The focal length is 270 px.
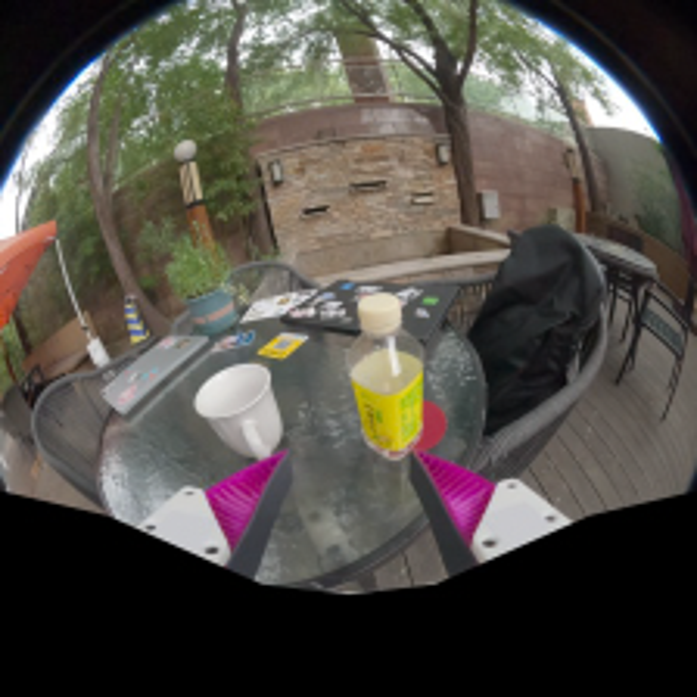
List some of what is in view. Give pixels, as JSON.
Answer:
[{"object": "cup", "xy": [241, 406]}, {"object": "round glass table", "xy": [188, 468]}]

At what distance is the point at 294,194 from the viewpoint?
290.1 cm

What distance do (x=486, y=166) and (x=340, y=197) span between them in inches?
80.42

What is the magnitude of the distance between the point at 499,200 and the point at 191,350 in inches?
154.68

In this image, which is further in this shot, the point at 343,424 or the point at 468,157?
the point at 468,157

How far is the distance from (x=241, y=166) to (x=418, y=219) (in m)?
2.275

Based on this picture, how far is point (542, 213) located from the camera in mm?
2945

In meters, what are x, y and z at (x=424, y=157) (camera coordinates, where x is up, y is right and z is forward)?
(2.435, 0.955, 2.756)

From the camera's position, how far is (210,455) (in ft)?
0.879

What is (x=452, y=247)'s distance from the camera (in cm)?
324.1

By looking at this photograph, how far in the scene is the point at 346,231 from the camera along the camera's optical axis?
3209 mm

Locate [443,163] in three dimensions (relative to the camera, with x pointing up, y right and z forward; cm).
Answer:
(240.3, 121.9, 279.4)

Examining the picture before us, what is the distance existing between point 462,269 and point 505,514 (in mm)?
2252

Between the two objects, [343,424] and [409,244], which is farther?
[409,244]

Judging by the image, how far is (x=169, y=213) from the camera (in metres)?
2.270

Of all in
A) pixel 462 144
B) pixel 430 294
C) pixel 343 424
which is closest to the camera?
pixel 343 424

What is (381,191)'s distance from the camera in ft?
9.786

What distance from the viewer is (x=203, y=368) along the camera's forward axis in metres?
0.452
